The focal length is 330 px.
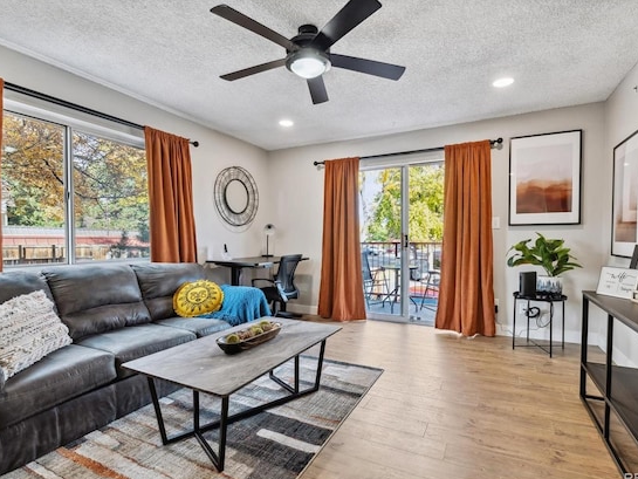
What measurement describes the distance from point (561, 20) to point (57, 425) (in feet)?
12.3

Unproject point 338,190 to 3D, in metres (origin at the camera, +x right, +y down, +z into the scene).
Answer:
(0.28, -0.68, 4.51)

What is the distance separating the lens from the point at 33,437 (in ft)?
5.46

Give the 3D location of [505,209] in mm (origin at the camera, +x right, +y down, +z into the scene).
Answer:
(2139, -347, 3685)

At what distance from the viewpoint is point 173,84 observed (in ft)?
9.76

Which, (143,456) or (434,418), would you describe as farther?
(434,418)

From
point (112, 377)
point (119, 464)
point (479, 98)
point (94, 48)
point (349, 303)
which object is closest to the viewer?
point (119, 464)

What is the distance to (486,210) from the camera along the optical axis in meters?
3.68

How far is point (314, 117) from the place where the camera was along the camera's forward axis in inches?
149

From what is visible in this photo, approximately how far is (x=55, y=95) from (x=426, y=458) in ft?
12.0

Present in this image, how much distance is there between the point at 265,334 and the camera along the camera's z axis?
2010 mm

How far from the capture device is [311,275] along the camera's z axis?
193 inches

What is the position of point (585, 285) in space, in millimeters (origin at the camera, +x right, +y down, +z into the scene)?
(2791, 478, 3338)

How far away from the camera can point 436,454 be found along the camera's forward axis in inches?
66.7

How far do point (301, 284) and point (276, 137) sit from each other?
7.10ft

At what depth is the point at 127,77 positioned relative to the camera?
2857 mm

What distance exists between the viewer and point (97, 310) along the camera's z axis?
2504 mm

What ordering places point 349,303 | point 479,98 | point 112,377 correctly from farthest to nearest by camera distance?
point 349,303
point 479,98
point 112,377

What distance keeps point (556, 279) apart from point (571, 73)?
187cm

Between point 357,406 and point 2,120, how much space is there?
3250mm

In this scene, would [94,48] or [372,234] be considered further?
[372,234]

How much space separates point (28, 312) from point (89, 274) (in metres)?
0.60

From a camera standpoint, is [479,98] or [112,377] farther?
[479,98]
